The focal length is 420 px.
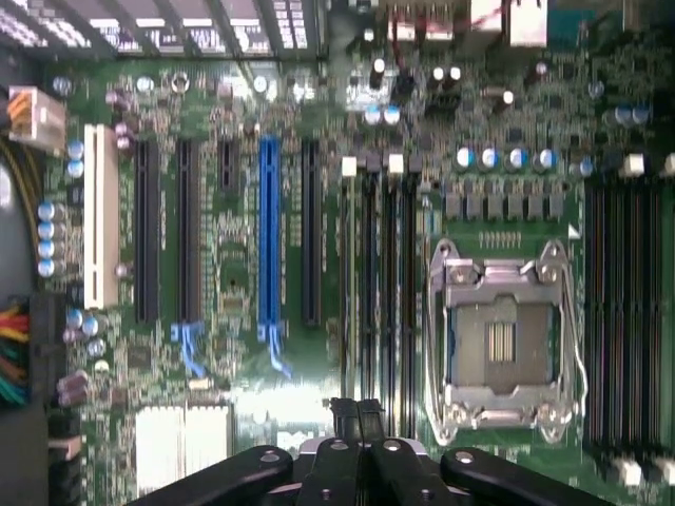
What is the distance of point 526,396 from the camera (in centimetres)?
20.8

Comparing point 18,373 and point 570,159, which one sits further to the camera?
point 570,159

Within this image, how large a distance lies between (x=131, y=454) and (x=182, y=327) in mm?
76

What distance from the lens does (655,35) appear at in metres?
0.213

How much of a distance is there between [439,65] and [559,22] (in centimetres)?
6.0

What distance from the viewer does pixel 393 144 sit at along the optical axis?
21.1 centimetres

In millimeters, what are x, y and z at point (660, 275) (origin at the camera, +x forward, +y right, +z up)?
(211, 167, -9)

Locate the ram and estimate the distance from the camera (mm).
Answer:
(347, 284), 210 mm

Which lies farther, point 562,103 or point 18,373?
point 562,103

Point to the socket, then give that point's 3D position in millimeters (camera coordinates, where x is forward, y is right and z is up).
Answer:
(501, 337), at (209, 83, -40)

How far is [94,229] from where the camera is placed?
0.197 meters

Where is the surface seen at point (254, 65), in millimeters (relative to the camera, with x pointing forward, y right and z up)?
(210, -42, 98)

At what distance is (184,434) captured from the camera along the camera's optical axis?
0.202 m

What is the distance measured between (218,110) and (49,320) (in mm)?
131

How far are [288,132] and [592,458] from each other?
9.01 inches

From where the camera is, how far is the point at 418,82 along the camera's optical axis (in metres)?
0.211

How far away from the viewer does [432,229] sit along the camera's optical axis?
0.211 metres

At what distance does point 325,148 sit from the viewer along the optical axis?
0.211m
